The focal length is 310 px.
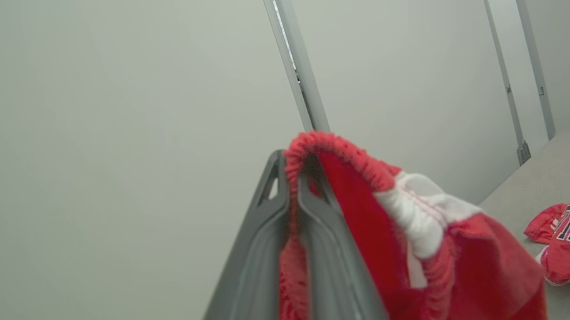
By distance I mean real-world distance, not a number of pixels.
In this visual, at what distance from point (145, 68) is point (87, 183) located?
0.741 ft

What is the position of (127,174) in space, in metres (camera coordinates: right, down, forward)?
(-0.277, 0.026, 0.555)

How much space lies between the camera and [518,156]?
133.4cm

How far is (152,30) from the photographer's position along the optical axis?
1.880 ft

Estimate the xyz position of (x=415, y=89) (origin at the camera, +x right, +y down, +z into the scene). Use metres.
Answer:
(0.431, -0.232, 0.963)

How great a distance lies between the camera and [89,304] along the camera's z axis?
20.71 inches

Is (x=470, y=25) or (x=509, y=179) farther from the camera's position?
(x=470, y=25)

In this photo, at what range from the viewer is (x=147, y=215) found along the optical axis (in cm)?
57.2

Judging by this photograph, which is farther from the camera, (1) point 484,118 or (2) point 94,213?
(1) point 484,118

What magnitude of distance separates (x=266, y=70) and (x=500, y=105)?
113.7cm

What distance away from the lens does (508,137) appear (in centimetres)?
128.9

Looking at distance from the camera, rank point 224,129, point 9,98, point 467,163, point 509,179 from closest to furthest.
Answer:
point 9,98, point 224,129, point 509,179, point 467,163

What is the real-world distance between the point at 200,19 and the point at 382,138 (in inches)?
22.92

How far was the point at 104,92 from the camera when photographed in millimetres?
536

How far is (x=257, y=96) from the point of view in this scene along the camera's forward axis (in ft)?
2.241

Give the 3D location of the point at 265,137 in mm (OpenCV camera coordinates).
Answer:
(-43, -52, 695)

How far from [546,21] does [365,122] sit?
3.030ft

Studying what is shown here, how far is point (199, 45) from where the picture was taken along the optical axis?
0.618 meters

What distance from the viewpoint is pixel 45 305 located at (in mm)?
495

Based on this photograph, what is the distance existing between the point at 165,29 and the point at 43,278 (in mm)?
473

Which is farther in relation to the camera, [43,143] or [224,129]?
[224,129]

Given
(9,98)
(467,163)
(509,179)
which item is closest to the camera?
(9,98)

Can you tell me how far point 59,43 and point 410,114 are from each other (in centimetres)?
89.7
